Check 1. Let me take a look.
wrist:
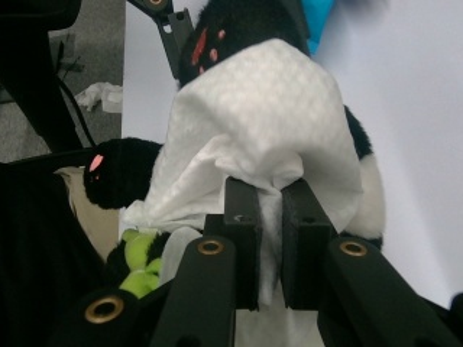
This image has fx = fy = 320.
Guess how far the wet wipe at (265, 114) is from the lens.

9 centimeters.

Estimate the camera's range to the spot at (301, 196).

9 centimeters.

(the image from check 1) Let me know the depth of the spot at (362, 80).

30 centimeters.

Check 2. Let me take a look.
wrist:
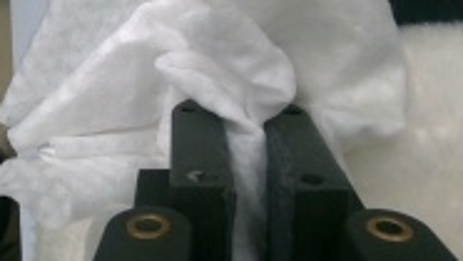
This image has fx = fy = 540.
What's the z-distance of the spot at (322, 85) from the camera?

11 centimeters.

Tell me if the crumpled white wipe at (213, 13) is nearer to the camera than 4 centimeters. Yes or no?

No.

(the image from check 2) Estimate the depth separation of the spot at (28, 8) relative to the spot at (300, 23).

13 centimeters.

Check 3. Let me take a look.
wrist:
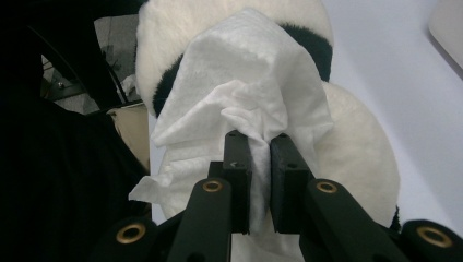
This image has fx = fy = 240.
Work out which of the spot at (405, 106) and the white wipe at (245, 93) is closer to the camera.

The white wipe at (245, 93).

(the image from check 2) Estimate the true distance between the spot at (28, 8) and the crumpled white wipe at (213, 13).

16 centimeters.

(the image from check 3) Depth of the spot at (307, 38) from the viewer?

15 centimeters.

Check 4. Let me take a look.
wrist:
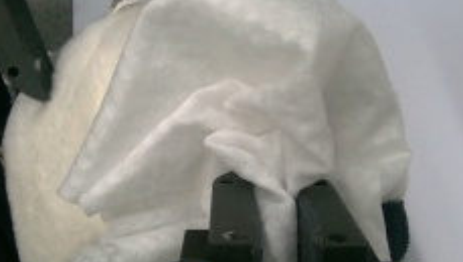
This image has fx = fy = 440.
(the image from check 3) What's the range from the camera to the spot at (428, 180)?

19 centimeters.

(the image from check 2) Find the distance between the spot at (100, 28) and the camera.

11 centimeters.

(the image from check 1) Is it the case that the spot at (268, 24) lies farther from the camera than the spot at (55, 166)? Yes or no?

No.

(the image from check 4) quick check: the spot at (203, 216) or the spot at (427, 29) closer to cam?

The spot at (203, 216).

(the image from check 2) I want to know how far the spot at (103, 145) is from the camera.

11 centimeters.

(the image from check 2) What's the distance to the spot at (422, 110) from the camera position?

11 centimeters.

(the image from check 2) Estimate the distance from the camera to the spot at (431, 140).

11 centimeters.

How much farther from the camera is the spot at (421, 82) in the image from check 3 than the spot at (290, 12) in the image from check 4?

14 centimeters.

